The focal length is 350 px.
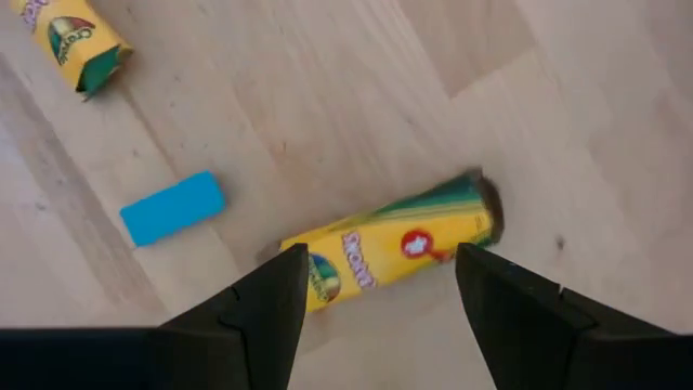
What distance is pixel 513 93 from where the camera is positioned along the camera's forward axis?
0.17 meters

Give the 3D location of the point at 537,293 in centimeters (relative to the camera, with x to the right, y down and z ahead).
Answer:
(3.9, 2.0, 7.2)

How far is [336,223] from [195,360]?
0.13 meters

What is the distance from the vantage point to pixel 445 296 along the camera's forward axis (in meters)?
0.18

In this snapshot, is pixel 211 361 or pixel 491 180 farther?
pixel 491 180

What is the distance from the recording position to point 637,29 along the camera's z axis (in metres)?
0.16

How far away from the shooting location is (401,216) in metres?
0.16

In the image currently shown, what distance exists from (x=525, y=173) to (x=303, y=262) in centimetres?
12.9

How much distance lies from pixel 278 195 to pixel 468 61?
11.5 cm

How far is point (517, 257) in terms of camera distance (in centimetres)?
17.7

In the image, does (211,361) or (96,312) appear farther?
(96,312)

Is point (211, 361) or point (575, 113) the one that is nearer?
point (211, 361)

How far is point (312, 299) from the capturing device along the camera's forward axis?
16.9 cm

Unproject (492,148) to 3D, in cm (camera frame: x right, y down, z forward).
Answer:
(7.1, -2.4, 17.3)

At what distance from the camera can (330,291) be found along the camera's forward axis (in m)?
0.17

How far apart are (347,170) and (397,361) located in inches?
4.10

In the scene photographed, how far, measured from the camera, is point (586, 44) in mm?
166

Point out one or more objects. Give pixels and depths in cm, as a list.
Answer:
- crayon box (395,251): 16.2 cm
- blue eraser (173,208): 17.5 cm
